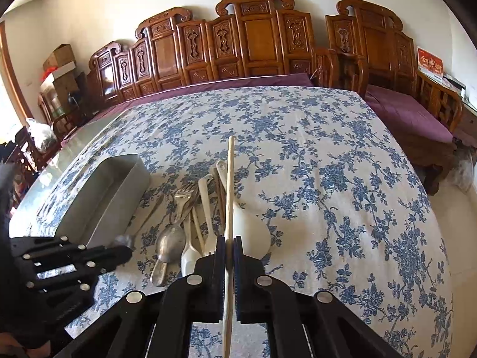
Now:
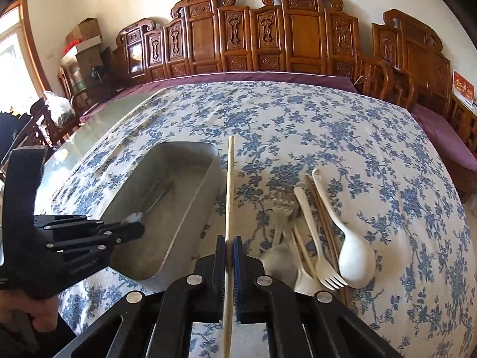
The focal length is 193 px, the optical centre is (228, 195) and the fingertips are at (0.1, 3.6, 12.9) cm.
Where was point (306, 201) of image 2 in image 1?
[206, 189]
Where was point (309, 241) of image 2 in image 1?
[204, 221]
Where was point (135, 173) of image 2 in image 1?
[85, 187]
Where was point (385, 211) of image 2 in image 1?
[294, 189]
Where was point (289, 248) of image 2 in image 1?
[183, 227]
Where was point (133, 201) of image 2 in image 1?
[88, 209]
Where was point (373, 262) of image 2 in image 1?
[263, 237]
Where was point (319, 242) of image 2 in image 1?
[210, 221]
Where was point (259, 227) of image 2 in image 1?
[167, 213]
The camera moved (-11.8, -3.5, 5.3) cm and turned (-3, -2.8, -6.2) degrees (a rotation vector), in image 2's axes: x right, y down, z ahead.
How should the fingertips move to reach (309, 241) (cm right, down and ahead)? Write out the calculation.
Match in image 1: (204, 221)
Lens distortion: too large to triangulate
Estimated depth ~ 21.2 cm
Right of the camera ~ 9.6 cm
Down from the camera ~ 5.5 cm
From the fingertips = (right, down, depth) - fingertips = (9.6, 5.5, 21.2) - (0.1, 3.6, 12.9) = (9.5, 1.9, 8.3) cm
Between the fingers? no
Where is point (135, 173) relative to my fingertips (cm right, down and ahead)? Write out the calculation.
Match in image 1: (85, 187)
Lens distortion: too large to triangulate
Estimated depth ~ 26.5 cm
Right of the camera ~ -14.0 cm
Down from the camera ~ -3.3 cm
From the fingertips = (right, down, depth) - fingertips = (-14.0, -3.3, 26.5) - (0.1, 3.6, 12.9) = (-14.1, -6.9, 13.6) cm
Between the fingers? no
